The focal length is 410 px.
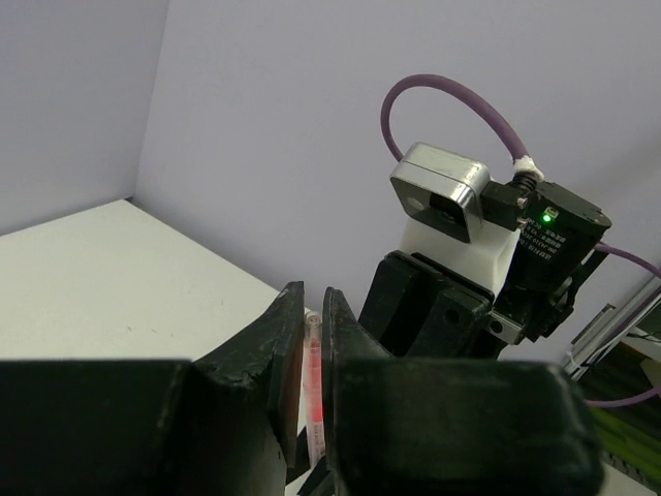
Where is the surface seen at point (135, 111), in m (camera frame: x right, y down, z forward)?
(-0.404, -0.292, 0.836)

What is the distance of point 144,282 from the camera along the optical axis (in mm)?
730

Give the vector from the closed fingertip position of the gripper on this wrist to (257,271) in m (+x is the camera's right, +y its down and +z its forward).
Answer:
(-0.159, 0.027, 0.775)

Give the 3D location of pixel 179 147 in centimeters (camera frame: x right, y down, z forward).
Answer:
(-32.9, -22.8, 87.9)

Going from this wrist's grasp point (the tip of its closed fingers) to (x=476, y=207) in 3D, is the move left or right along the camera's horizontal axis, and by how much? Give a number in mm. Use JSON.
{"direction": "right", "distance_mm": 71}

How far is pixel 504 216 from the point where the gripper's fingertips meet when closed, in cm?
9.4

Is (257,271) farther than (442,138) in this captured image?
Yes

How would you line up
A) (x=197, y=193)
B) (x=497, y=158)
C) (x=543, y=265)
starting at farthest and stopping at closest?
(x=197, y=193) → (x=497, y=158) → (x=543, y=265)

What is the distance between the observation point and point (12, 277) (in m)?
0.624

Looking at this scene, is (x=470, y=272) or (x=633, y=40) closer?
(x=470, y=272)

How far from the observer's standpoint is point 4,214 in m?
0.683

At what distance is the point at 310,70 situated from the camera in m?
0.730

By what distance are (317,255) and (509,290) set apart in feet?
2.013

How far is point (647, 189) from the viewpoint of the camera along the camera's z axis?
617 millimetres

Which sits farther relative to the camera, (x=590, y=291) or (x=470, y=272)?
(x=590, y=291)

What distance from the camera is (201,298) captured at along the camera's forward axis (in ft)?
2.489

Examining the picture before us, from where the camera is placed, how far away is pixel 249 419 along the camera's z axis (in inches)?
1.95

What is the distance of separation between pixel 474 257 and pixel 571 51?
565 mm

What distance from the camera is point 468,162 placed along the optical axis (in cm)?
17.7

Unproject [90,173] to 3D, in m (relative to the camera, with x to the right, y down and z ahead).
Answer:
(-0.483, -0.158, 0.809)

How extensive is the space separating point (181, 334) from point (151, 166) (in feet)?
1.476

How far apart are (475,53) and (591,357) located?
56.7 centimetres

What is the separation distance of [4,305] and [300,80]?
59.4 centimetres

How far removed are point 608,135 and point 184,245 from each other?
0.797 metres

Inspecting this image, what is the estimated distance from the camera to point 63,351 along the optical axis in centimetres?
55.8

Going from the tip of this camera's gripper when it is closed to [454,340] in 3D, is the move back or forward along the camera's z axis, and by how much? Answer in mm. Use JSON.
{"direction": "forward", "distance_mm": 35}

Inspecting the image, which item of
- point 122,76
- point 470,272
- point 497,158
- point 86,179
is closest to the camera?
point 470,272
